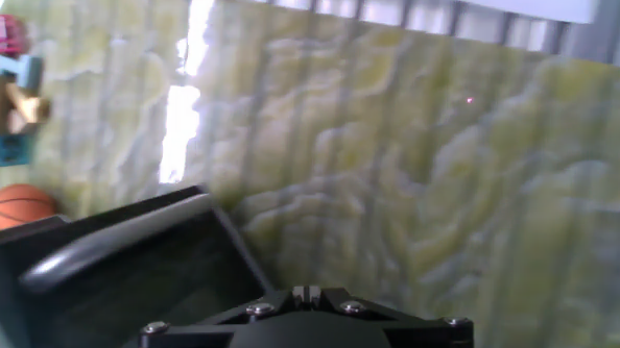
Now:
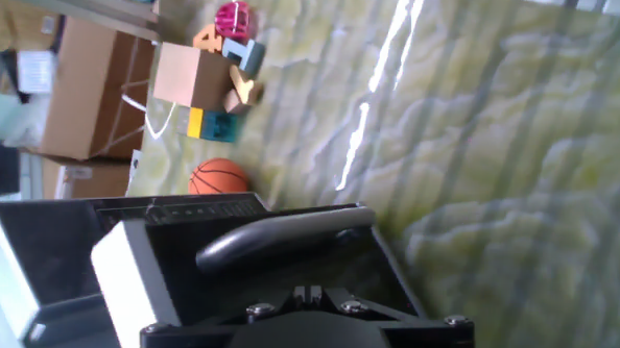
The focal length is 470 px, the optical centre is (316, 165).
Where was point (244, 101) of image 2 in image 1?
[31, 120]
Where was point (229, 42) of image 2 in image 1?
[0, 58]
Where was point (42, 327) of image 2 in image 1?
out of view
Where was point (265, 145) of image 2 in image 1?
[64, 162]
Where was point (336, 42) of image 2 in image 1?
[117, 51]
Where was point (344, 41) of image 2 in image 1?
[125, 49]
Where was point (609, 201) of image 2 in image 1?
[366, 176]
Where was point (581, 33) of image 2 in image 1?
[326, 36]
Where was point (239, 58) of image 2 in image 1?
[14, 75]
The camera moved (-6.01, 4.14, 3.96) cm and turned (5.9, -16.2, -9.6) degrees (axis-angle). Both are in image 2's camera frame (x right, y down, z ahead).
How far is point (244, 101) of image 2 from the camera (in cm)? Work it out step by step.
Same point in image 1: (31, 120)
Lens distortion: small
With the camera's turn undone = (31, 120) rotated by (-5.9, 16.2, 9.6) degrees = (197, 140)
Shift in x = 197 - 244 = -47 px
Pixels from centre = 197 - 316 = -119 px
Depth = (focal length * move right - pixels from centre * move ahead) / shift = (470 * (-6.01) - (-119) * 3.96) / (-47) = (-2824.7 - (-471.24)) / (-47) = -2353.46 / (-47) = 50.1 cm
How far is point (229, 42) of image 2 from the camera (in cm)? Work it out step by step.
Same point in image 1: (0, 58)
Lens distortion: small
With the camera's turn undone = (0, 58) rotated by (-5.9, 16.2, 9.6) degrees = (184, 84)
Shift in x = 184 - 229 = -45 px
Pixels from centre = 184 - 316 = -132 px
Depth = (focal length * move right - pixels from centre * move ahead) / shift = (470 * (-6.01) - (-132) * 3.96) / (-45) = (-2824.7 - (-522.72)) / (-45) = -2301.98 / (-45) = 51.2 cm
